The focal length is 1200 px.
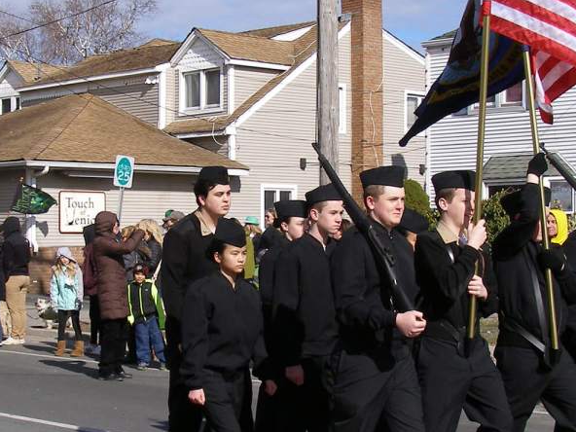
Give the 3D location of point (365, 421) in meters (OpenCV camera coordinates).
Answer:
(0.40, 1.06, 6.21)

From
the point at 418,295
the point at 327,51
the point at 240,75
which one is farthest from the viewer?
the point at 240,75

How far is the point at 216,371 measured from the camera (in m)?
7.08

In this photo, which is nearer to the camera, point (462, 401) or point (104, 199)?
point (462, 401)

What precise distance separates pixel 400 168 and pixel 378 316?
898mm

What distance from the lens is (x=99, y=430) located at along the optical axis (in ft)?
33.8

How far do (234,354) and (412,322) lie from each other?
1615mm

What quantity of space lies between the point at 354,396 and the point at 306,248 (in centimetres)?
127

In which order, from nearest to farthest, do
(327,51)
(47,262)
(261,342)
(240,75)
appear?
(261,342), (327,51), (47,262), (240,75)

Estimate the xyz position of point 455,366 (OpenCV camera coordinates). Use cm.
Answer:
(92, 83, 663)

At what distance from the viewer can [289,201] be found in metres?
9.75

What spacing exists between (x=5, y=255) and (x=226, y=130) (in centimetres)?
1767

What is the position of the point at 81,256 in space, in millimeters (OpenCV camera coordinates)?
(-5009, 976, 28999)

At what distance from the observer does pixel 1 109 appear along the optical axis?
4279 cm

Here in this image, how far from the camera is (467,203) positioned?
22.2 feet

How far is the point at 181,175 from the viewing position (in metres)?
31.9

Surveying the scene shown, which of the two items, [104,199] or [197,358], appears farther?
[104,199]

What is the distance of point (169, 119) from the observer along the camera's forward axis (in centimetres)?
3626

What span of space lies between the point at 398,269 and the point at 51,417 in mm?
5611

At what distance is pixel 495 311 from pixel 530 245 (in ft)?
1.43

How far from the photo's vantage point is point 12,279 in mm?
17567

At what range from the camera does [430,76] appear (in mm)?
32379

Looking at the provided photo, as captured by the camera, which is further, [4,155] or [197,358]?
[4,155]
